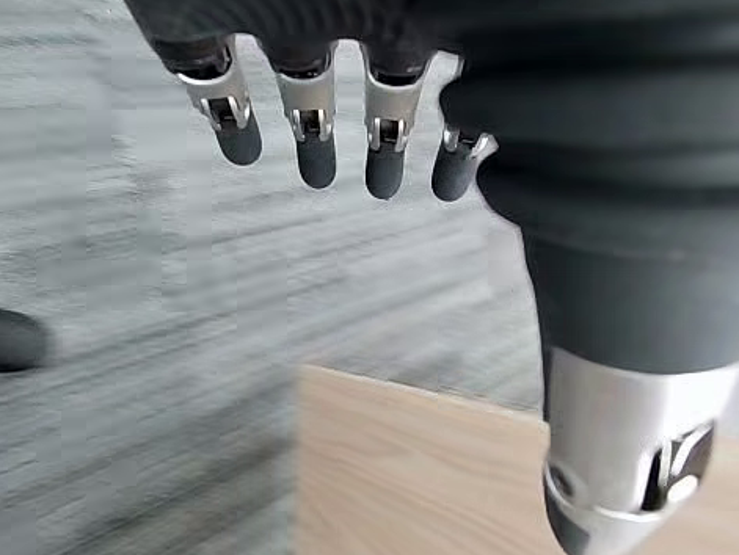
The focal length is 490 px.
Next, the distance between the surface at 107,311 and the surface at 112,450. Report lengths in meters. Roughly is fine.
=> Roughly 0.16 m.
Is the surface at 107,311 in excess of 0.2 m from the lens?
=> Yes.
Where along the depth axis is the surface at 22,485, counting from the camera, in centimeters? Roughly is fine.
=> Roughly 49 cm.
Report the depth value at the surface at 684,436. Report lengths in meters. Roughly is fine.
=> Roughly 0.07 m.
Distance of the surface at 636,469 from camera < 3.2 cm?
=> No.
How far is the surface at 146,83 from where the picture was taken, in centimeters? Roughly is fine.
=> Roughly 59 cm.
